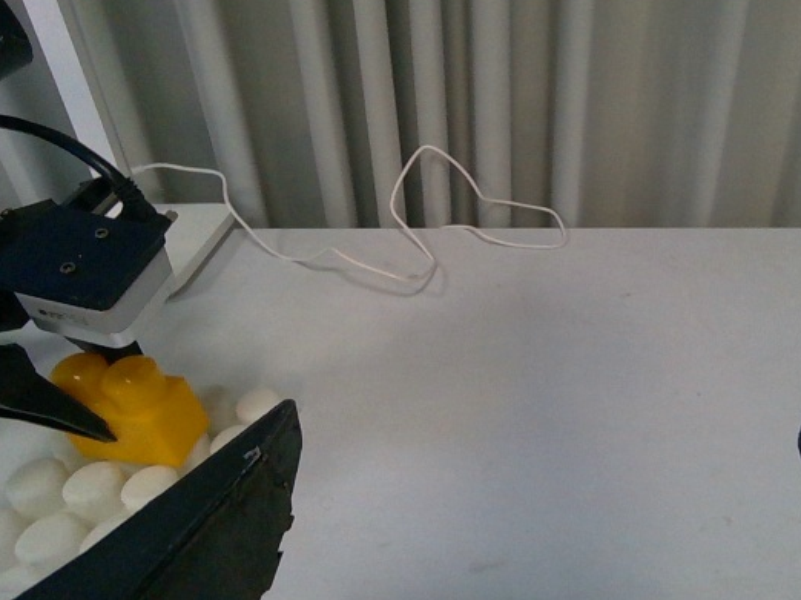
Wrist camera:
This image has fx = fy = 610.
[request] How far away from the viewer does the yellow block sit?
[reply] 29.5 centimeters
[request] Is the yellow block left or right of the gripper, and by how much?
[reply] 17.2 centimeters to the left
